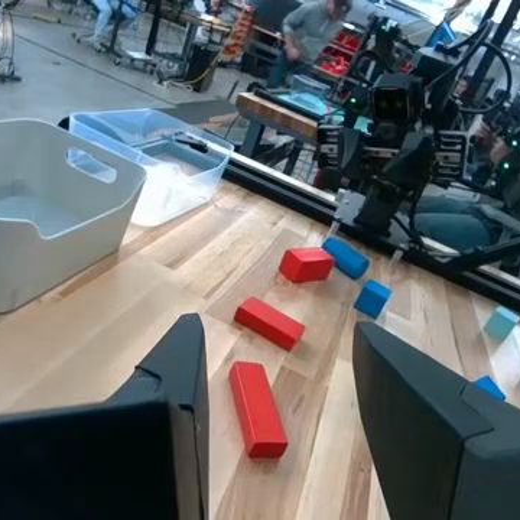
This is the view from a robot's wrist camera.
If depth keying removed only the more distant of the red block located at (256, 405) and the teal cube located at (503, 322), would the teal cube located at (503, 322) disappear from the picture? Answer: yes
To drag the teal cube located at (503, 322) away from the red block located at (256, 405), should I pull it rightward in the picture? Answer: yes
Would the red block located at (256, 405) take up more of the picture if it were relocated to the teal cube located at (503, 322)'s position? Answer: no
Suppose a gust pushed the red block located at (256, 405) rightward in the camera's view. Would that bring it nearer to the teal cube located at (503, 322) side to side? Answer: yes
